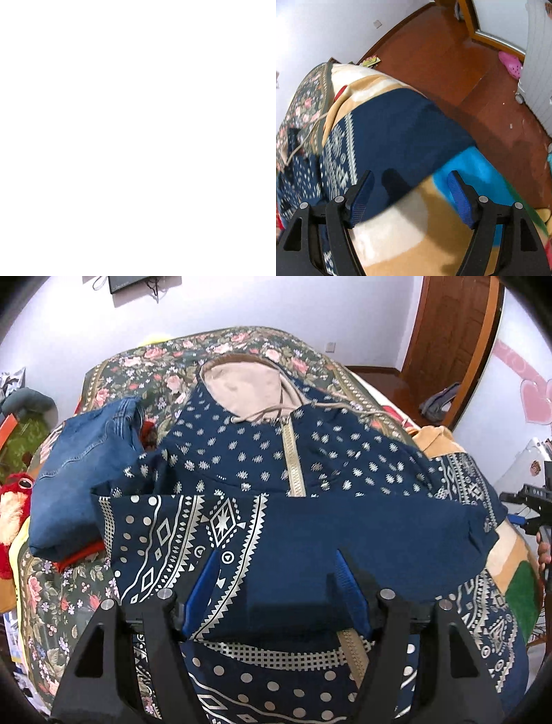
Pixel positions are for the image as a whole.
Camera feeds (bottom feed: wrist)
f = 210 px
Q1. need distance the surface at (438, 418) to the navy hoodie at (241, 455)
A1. Best guess: 157.1 centimeters.

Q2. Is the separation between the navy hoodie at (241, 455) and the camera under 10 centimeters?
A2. No

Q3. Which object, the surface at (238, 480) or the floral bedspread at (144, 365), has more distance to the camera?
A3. The floral bedspread at (144, 365) is farther.

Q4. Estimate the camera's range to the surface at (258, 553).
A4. Around 18.4 centimeters.

